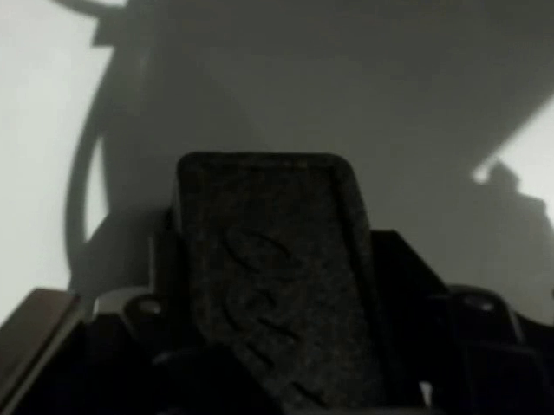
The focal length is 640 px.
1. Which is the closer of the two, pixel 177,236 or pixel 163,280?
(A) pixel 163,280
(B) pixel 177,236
(A) pixel 163,280
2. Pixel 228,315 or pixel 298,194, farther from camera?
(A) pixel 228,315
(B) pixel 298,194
(B) pixel 298,194
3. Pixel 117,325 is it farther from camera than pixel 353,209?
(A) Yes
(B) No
(B) No
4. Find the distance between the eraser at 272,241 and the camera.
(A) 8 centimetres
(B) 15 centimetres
(B) 15 centimetres
